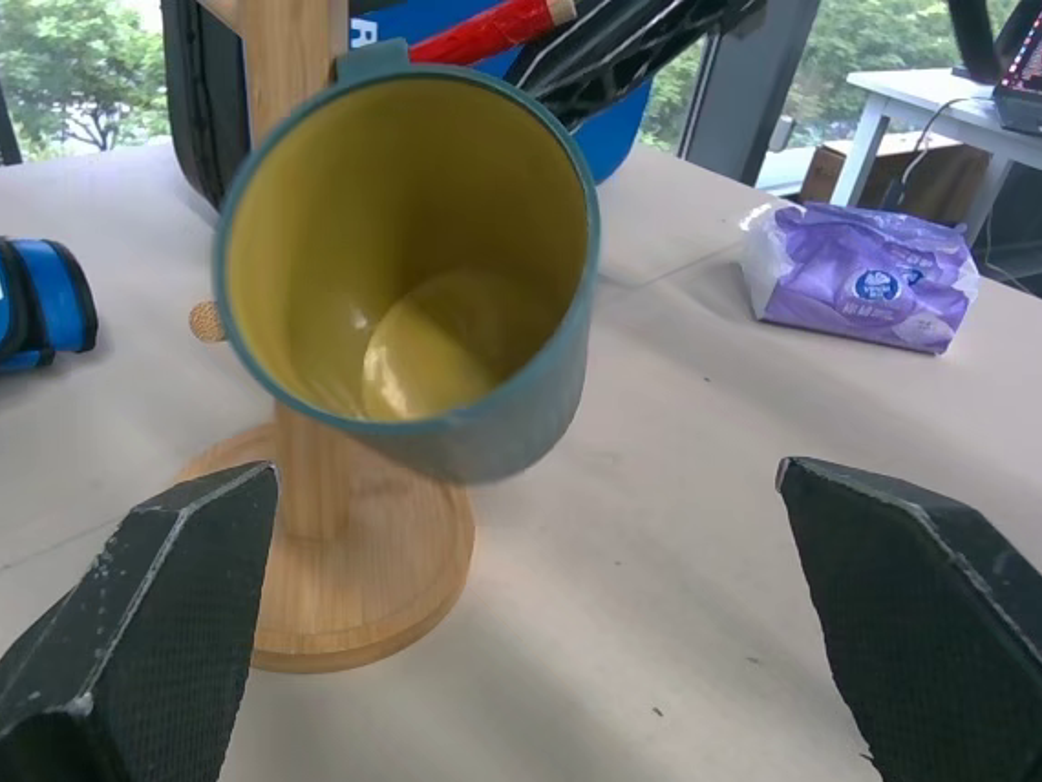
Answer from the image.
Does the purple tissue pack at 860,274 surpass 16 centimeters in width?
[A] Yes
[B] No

B

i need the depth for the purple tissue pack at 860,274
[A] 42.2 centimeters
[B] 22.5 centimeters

A

